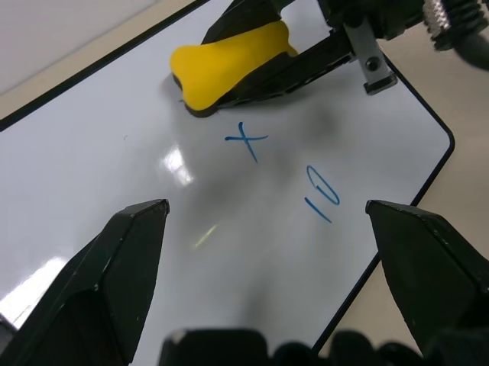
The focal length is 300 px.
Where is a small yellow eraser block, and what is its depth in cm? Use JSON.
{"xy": [208, 70], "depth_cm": 16.3}
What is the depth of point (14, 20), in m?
0.173
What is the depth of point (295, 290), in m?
0.173
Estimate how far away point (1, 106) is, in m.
0.157
